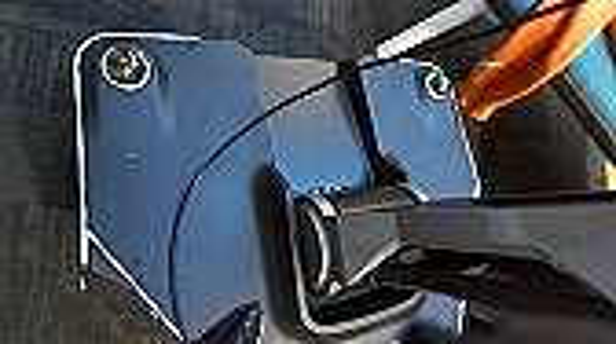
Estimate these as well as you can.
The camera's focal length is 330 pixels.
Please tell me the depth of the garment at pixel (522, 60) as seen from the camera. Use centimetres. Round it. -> 82cm.
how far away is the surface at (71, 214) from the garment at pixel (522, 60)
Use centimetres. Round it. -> 108cm.
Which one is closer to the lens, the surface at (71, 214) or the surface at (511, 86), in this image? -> The surface at (71, 214).
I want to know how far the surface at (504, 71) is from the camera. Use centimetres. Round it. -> 86cm.
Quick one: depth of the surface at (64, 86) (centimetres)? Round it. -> 64cm.
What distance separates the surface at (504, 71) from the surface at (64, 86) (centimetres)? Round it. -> 103cm.
